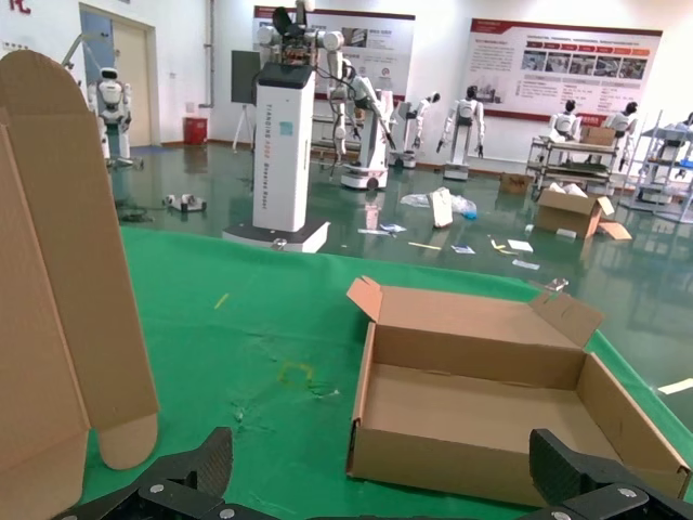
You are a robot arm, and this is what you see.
**Question:** Check which of the open box at pixel 476,412 and pixel 148,232 is farther from the camera.
**Answer:** pixel 148,232

**Question:** Tell me the distance between the camera and pixel 290,79.
**Answer:** approximately 2.29 metres

**Question:** Depth comparison between pixel 635,204 and pixel 42,467: which is farther?
**Answer:** pixel 635,204

**Question:** please estimate depth for pixel 635,27
**Answer:** approximately 5.29 metres

**Question:** Need to know if pixel 60,77 is further from the camera than pixel 270,194. True or false?
**Answer:** false

